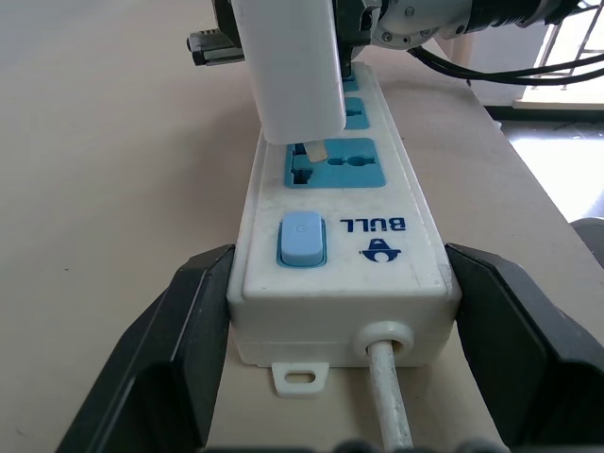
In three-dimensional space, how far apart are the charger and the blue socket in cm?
5.3 cm
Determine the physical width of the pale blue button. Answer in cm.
1.2 cm
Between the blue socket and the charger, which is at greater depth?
the blue socket
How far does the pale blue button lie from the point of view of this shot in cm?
9.8 cm
